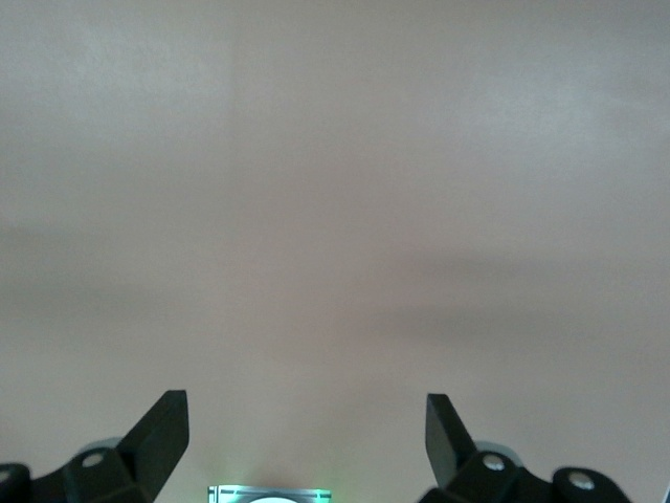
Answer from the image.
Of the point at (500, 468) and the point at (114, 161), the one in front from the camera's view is the point at (500, 468).
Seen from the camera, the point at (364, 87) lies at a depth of 49.8 centimetres.
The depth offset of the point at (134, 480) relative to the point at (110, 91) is -37.1 centimetres.
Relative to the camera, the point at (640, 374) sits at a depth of 62.4 centimetres.
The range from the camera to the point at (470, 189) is 53.7 centimetres.
